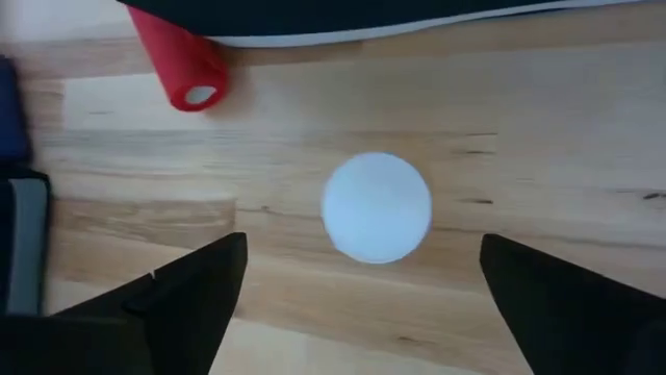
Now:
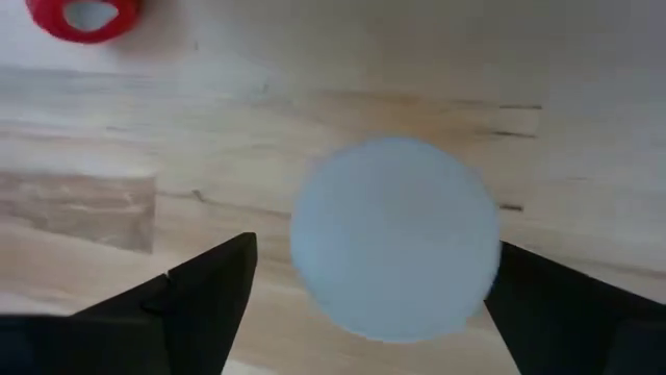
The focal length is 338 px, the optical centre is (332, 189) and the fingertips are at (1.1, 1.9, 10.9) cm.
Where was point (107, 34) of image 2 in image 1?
[206, 105]
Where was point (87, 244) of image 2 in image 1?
[185, 250]
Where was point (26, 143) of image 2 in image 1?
[145, 181]
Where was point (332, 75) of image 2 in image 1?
[353, 121]
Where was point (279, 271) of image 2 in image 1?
[323, 260]
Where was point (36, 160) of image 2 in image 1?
[151, 193]
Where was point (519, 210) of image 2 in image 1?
[490, 203]
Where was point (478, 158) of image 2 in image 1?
[457, 170]
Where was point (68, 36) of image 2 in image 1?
[185, 108]
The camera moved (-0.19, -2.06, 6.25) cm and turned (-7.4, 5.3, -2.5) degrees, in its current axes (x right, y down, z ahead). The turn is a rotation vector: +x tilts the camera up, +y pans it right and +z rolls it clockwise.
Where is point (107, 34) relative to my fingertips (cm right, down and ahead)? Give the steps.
Same point in image 1: (206, 105)
Lens distortion: small
With the camera's turn undone = (206, 105) rotated by (7.4, -5.3, 2.5) degrees = (168, 46)
Disparity in x = 168 - 107 = 61 px
Pixels from centre = 168 - 332 = -164 px
Depth = (focal length · move right - pixels from centre · move ahead) / disparity = (338 · (-0.19) - (-164) · 6.25) / 61 = (-64.22 - (-1025)) / 61 = 960.78 / 61 = 15.8 cm
Right of the camera ≈ -10.7 cm
Down from the camera ≈ -7.3 cm
Offset = (right, down, depth) - fingertips = (-10.7, -7.3, 15.8) - (1.1, 1.9, 10.9) = (-11.8, -9.2, 4.9) cm
Would closing now pinch that exact spot? no
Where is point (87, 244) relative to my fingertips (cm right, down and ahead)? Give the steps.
Same point in image 1: (185, 250)
Lens distortion: small
With the camera's turn undone = (185, 250) rotated by (7.4, -5.3, 2.5) degrees = (147, 200)
Disparity in x = 147 - 87 = 60 px
Pixels from centre = 147 - 332 = -185 px
Depth = (focal length · move right - pixels from centre · move ahead) / disparity = (338 · (-0.19) - (-185) · 6.25) / 60 = (-64.22 - (-1156.25)) / 60 = 1092.03 / 60 = 18.2 cm
Right of the camera = (x - centre x) · depth / focal length = (87 - 332) · 18.2 / 338 = -13.2 cm
Down from the camera = (y - centre y) · depth / focal length = (244 - 189) · 18.2 / 338 = 3.0 cm
Offset = (right, down, depth) - fingertips = (-13.2, 3.0, 18.2) - (1.1, 1.9, 10.9) = (-14.3, 1.1, 7.3) cm
Would closing now pinch that exact spot? no
